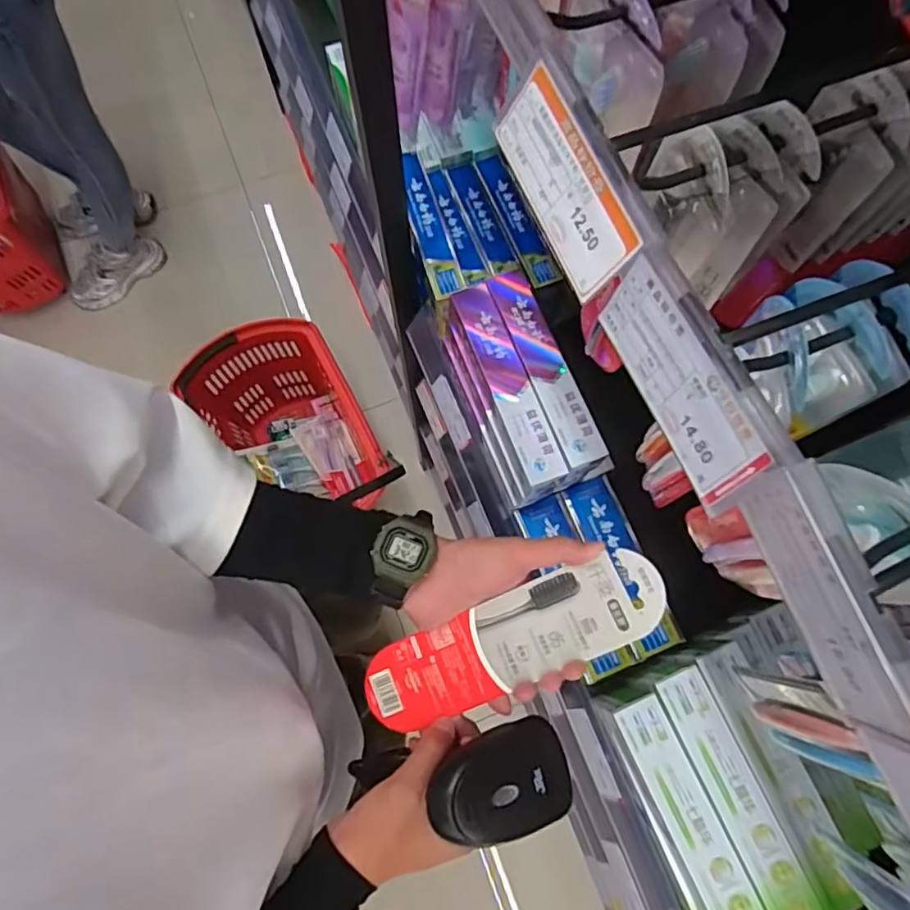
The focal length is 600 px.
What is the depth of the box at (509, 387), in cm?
60.1
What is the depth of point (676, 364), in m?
0.233
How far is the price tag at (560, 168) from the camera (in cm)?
25.9
